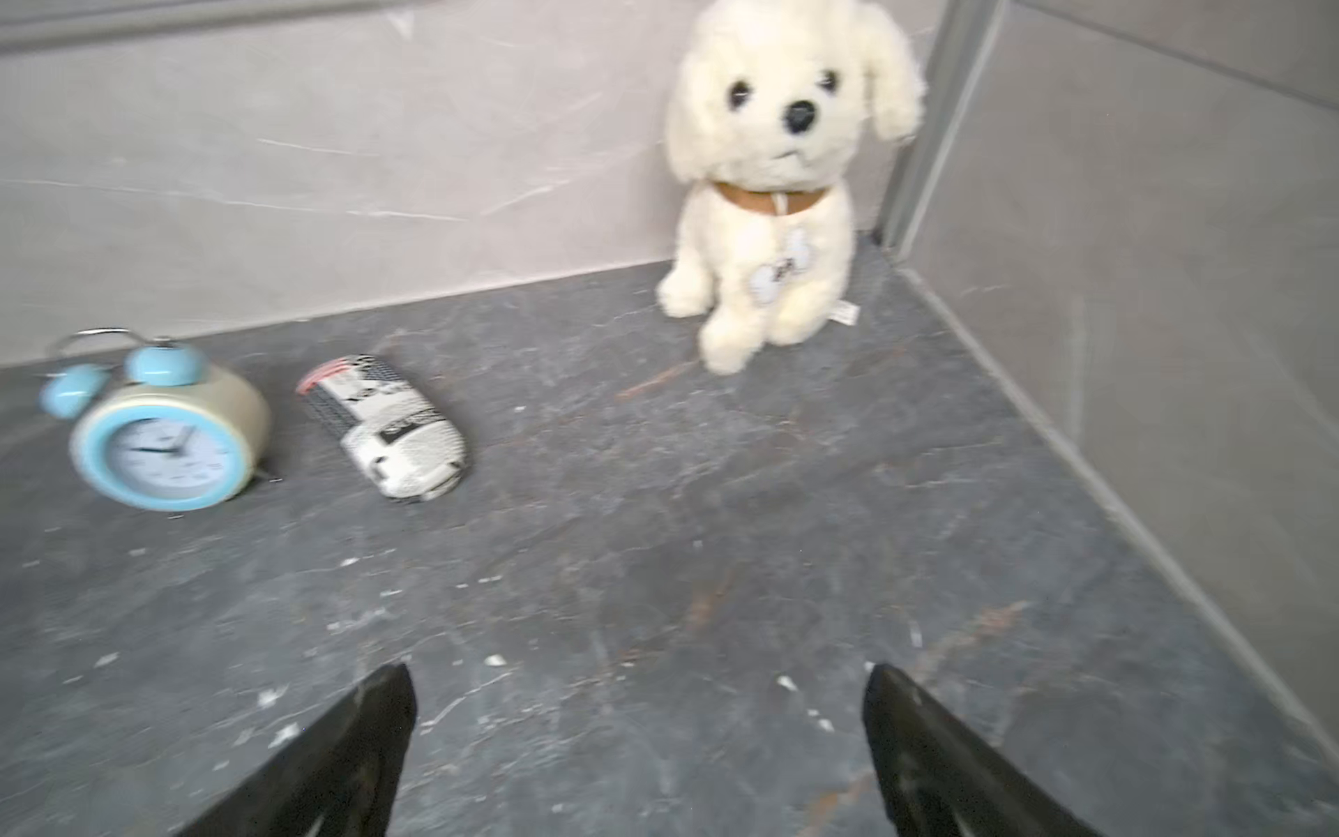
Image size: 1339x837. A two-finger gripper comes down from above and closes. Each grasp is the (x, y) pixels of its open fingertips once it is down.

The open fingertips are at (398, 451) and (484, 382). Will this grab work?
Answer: No

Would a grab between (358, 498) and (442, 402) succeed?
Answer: Yes

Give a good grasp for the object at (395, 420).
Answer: [[341, 469], [437, 399]]

